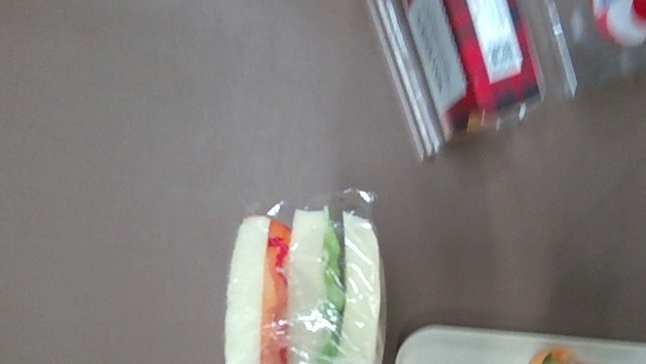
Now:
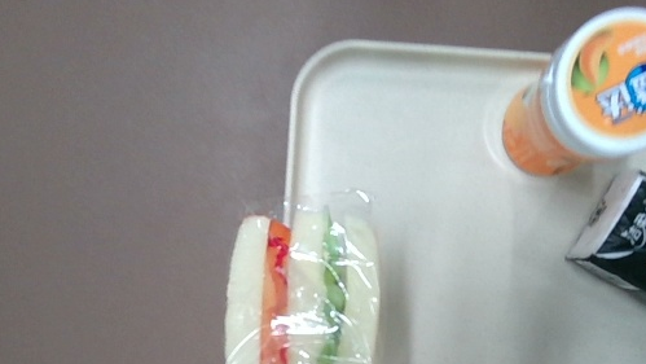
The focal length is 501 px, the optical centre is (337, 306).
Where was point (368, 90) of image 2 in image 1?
[440, 350]
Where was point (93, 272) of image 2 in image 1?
out of view
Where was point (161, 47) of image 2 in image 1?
hidden
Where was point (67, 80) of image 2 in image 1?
hidden
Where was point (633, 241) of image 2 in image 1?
out of view
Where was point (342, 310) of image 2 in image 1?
moved
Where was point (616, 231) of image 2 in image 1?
out of view
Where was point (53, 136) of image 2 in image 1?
out of view
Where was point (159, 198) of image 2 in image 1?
out of view
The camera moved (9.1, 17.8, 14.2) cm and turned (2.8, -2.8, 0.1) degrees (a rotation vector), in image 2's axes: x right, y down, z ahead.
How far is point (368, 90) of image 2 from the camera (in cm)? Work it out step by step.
Match in image 1: (440, 350)
Lens distortion: small
With the camera's turn undone = (440, 350) rotated by (-2.8, 2.8, -0.1) degrees = (467, 375)
Shift in y = 375 - 90 = 285 px
Pixels from centre = 375 - 306 = 69 px
Depth = (focal length × move down - pixels from centre × move ahead) / shift = (501 × 17.8 - 69 × 14.2) / 285 = (8917.8 - 979.8) / 285 = 7938 / 285 = 27.9 cm
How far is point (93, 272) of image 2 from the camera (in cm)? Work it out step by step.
Match in image 1: out of view, so can't triangulate
Depth by eye ≈ 29.5 cm
